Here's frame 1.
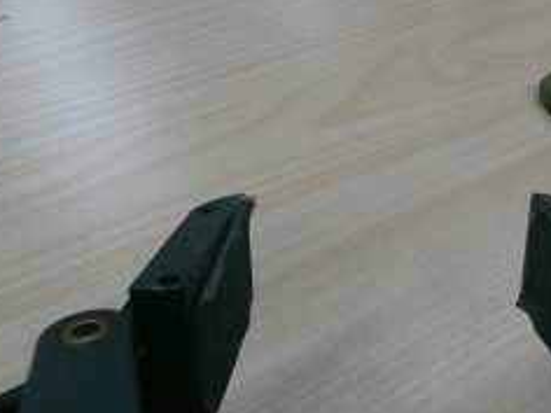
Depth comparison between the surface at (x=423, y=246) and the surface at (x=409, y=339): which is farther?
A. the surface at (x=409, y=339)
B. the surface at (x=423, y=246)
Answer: B.
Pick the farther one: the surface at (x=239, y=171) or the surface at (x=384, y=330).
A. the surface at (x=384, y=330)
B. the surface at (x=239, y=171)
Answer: B.
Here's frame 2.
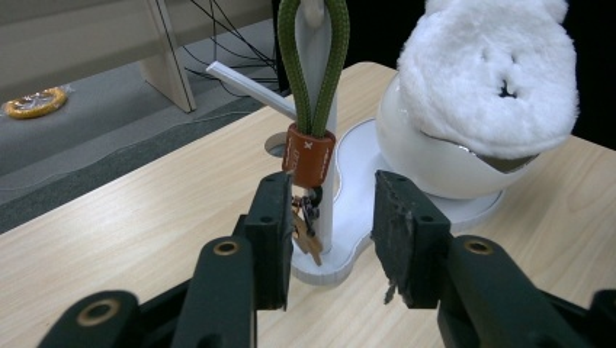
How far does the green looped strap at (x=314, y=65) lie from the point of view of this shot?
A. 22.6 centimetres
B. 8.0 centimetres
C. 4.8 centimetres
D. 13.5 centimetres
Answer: D.
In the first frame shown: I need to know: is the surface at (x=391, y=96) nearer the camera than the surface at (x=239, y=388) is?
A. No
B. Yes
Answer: A.
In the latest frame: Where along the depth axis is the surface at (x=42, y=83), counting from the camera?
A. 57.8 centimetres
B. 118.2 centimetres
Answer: B.
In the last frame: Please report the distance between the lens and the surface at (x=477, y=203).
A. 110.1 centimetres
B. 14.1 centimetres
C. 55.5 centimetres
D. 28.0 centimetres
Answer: D.
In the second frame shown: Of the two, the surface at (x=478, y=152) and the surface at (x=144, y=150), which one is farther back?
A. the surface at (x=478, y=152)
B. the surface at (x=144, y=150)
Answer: B.
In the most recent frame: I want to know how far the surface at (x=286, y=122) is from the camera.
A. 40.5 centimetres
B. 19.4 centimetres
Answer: A.
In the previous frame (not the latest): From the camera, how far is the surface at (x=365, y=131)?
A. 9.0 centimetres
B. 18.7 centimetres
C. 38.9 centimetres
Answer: B.
